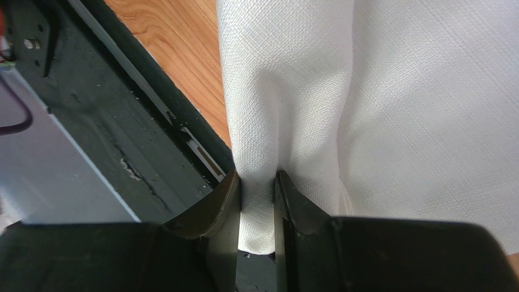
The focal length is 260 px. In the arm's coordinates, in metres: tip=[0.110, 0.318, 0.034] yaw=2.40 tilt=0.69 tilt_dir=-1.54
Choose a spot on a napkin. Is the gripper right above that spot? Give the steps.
Napkin: at (366, 91)
Where the gripper would land: (255, 175)
Offset right in the image ≈ 0.050 m
Offset up in the image ≈ 0.048 m
Image right, in the arm's axes = (cos(yaw), sin(yaw)) = (cos(2.40), sin(2.40)) = (-0.737, 0.675)
Image up, in the arm's axes = (-sin(yaw), cos(yaw)) = (-0.675, -0.737)
Move = offset right · image right + offset up · image up = 0.050 · (-0.737, 0.675) + 0.048 · (-0.675, -0.737) = (-0.069, -0.002) m
Target = tip + move = (0.110, 0.318) + (-0.069, -0.002) = (0.041, 0.316) m
Length of the move = √((-0.069)² + (-0.002)²) = 0.069 m
Lined up (within 0.02 m)? 0.069 ≥ 0.02, so no
